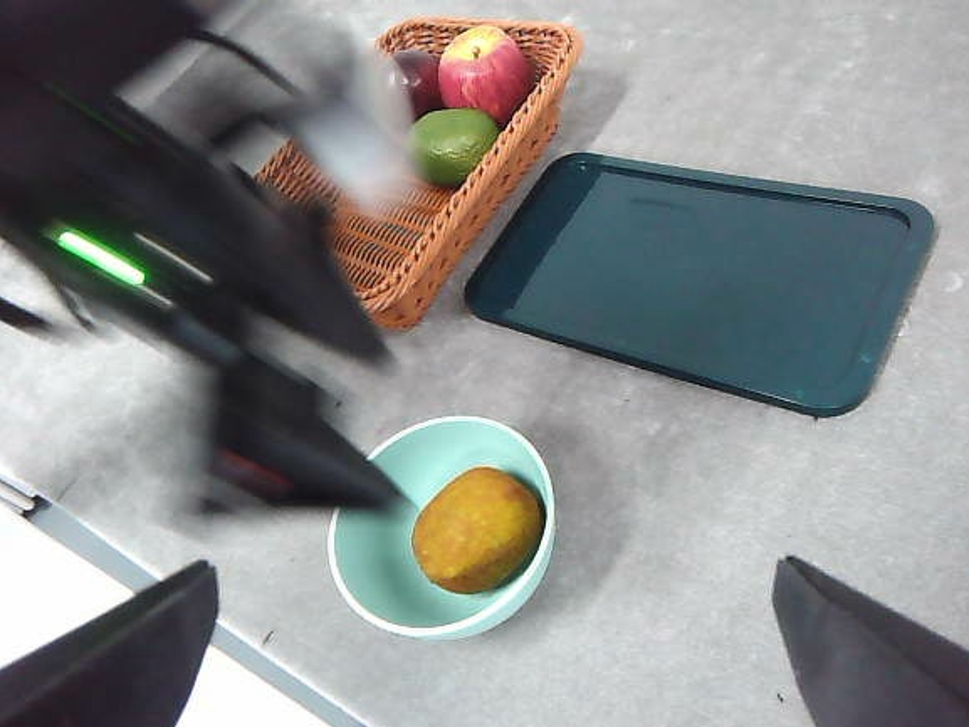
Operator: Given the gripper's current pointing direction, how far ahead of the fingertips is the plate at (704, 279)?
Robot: Projected onto the approach axis, the distance from the fingertips to the plate comes to 37.2 centimeters.
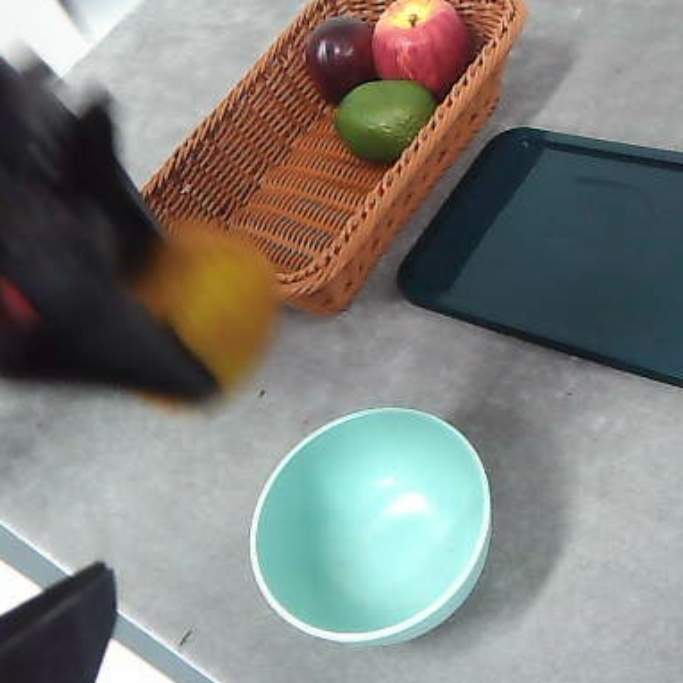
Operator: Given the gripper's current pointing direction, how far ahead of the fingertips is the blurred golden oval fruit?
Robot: Projected onto the approach axis, the distance from the fingertips to the blurred golden oval fruit comes to 15.5 centimeters.
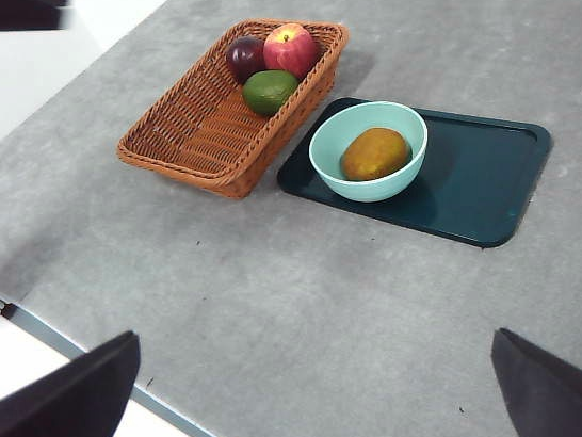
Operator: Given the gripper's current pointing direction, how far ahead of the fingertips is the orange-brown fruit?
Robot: Projected onto the approach axis, the distance from the fingertips to the orange-brown fruit comes to 37.3 centimeters.
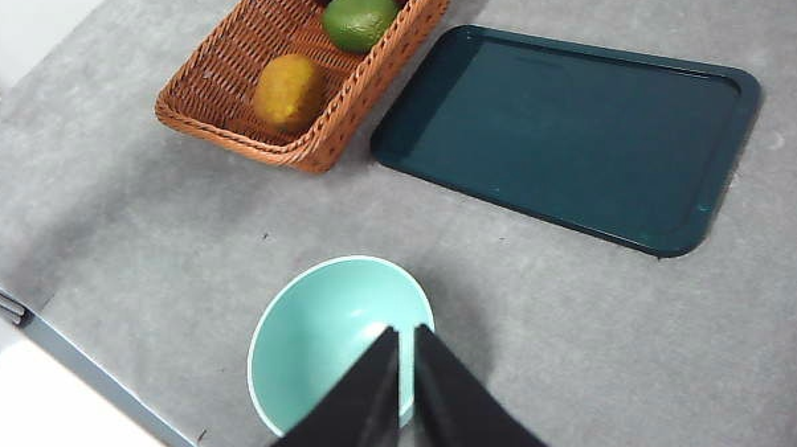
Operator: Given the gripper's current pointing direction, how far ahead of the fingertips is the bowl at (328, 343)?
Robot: Projected onto the approach axis, the distance from the fingertips to the bowl comes to 24.5 centimeters.
